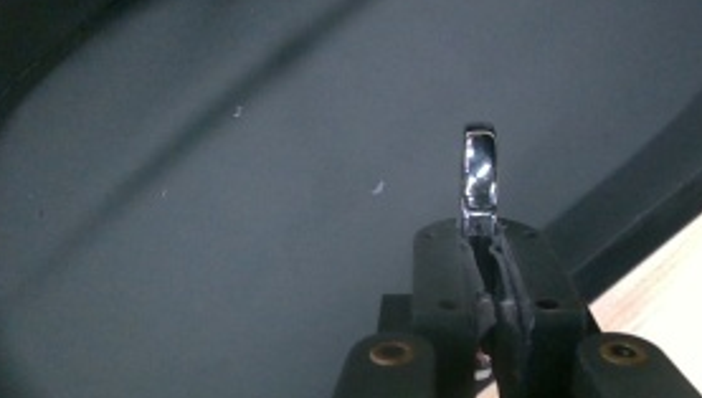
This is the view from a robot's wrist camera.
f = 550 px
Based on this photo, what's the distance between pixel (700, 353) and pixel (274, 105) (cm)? 15.1
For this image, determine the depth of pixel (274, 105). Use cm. 17.2
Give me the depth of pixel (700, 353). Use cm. 15.3
